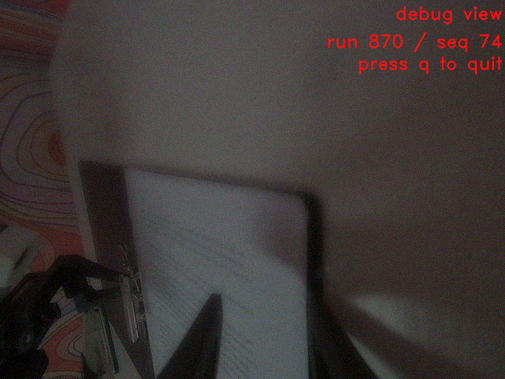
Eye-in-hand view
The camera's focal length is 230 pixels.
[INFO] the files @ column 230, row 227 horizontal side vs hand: left
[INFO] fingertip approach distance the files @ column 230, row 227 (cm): 4
